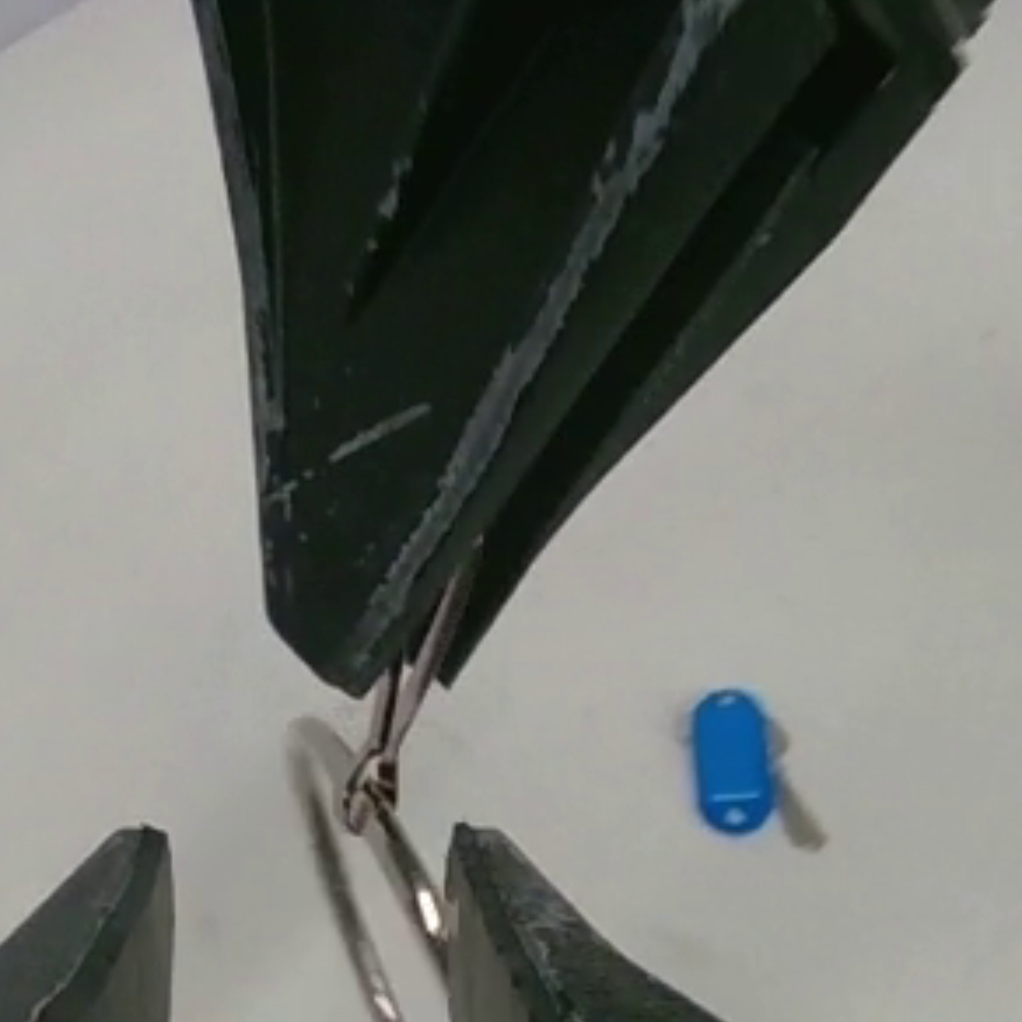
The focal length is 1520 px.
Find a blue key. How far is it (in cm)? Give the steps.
Position in the image: (733, 740)
Endpoints: (729, 690), (740, 833)
Size in the image = √((740 - 729)² + (833 - 690)²) = 143 px
Physical size ≈ 4.5 cm
Depth = focal length × physical size / size in the image = 1520 × 4.5 / 143 = 47.8 cm
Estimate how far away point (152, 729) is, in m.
0.51
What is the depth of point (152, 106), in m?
0.74
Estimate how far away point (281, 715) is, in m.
0.50
